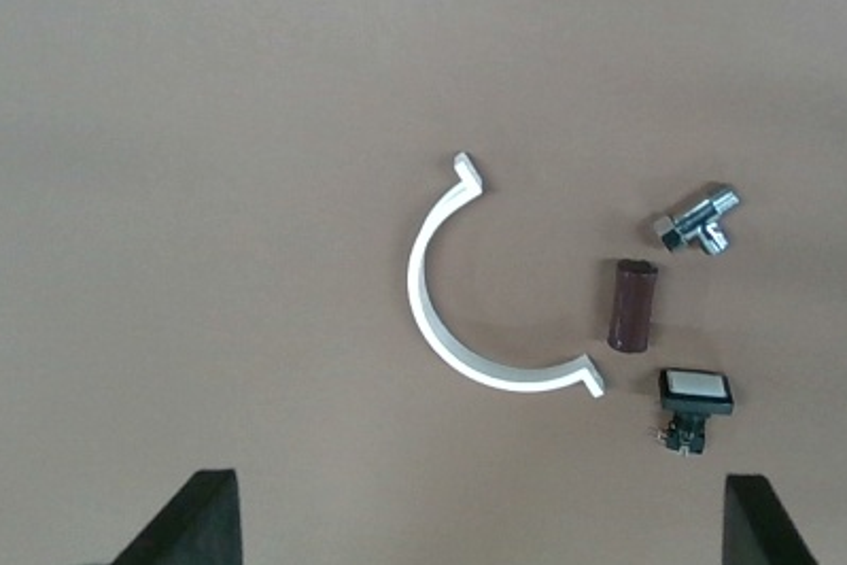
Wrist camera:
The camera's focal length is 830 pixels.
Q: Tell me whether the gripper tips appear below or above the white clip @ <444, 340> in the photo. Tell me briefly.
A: The gripper tips appear below the white clip @ <444, 340> in the photo.
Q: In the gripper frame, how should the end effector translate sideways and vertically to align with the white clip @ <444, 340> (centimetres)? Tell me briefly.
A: You'd move 5.5 centimetres to the left and 7.2 centimetres down.
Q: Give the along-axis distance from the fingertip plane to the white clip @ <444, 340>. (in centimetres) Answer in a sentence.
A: The approach-axis offset between the TCP and the white clip @ <444, 340> is 43.0 centimetres.
